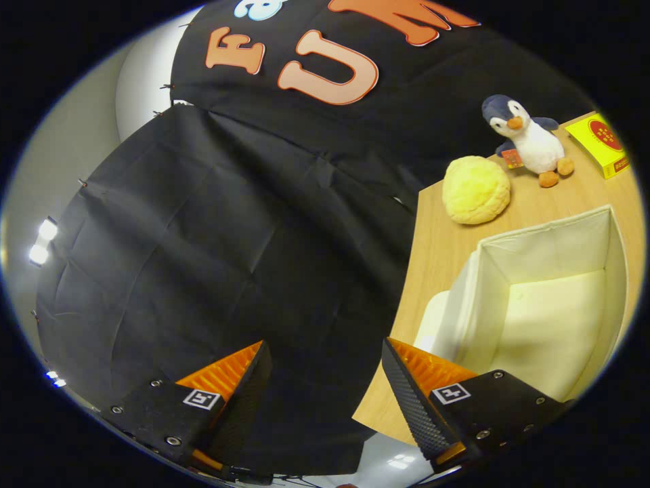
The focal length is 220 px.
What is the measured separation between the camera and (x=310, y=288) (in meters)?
0.78

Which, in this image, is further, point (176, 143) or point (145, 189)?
point (176, 143)

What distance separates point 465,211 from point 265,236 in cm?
62.4

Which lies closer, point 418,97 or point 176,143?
point 418,97

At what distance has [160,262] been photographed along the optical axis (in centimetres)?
58.6

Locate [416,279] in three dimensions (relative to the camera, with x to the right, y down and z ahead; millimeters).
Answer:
(253, 110, 569)

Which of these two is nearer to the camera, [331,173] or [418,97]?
[418,97]

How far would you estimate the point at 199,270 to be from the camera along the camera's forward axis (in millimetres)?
638

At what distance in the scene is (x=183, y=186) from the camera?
0.68 meters

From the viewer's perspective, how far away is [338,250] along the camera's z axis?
0.94 m

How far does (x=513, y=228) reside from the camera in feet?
1.08

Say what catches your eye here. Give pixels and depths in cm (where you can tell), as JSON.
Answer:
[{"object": "cream fabric storage box", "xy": [549, 261]}, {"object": "black cloth wall", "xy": [221, 237], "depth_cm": 70.4}, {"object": "penguin plush toy", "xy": [525, 138]}, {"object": "yellow carton", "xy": [601, 144]}, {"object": "round yellow plush cushion", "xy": [477, 189], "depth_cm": 34.5}, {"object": "wooden table", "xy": [430, 251], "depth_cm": 58.2}]

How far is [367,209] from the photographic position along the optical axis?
0.95 meters

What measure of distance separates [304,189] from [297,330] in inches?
24.60

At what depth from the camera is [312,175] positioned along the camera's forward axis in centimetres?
89.6

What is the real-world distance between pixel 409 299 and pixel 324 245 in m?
0.44

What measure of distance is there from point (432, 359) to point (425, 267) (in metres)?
0.51

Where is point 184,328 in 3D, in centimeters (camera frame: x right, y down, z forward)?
(-44.7, 30.2, 55.5)
